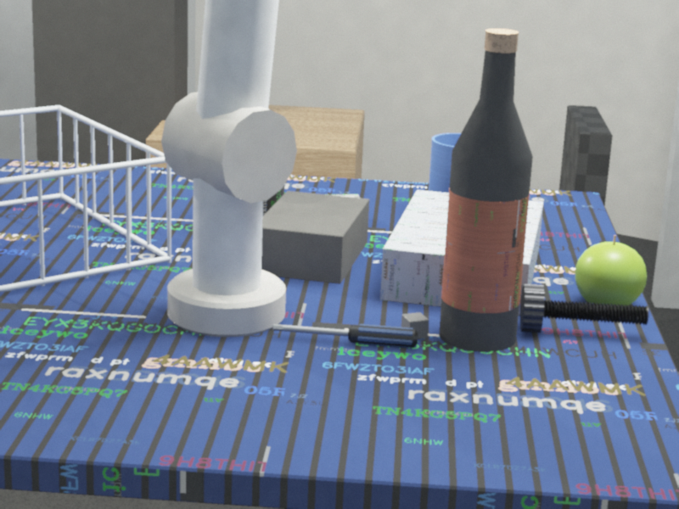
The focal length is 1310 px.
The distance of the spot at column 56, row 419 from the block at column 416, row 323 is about 1.2 feet.
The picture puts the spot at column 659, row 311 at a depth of 12.1 feet.
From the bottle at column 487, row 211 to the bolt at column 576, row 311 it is 0.5 feet.
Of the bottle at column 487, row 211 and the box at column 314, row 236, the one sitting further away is the box.
